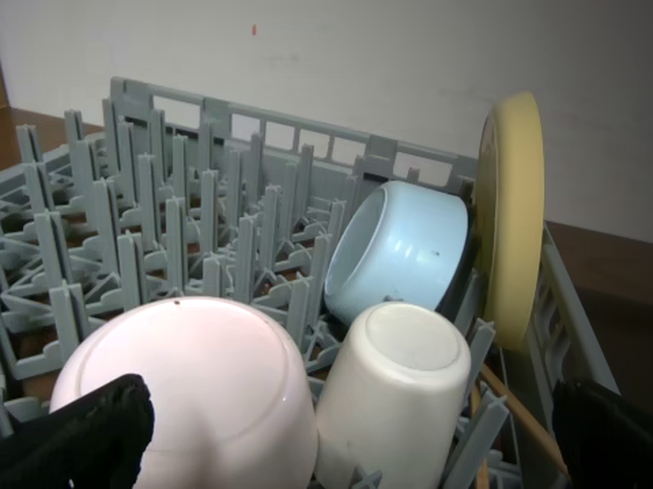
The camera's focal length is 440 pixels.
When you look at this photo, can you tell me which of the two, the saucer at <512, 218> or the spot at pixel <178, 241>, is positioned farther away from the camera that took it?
The spot at pixel <178, 241>.
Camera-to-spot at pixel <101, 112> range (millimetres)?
~639mm.
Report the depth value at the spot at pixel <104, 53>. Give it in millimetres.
~601mm.
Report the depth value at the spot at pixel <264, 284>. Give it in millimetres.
~371mm.
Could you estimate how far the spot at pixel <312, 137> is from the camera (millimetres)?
~510mm.
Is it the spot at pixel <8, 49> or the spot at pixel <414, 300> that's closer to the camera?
The spot at pixel <414, 300>.
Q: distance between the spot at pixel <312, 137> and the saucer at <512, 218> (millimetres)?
~317mm.
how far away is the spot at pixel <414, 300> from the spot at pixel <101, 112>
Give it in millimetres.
~578mm.
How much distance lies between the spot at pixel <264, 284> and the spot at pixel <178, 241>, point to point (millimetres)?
~81mm.
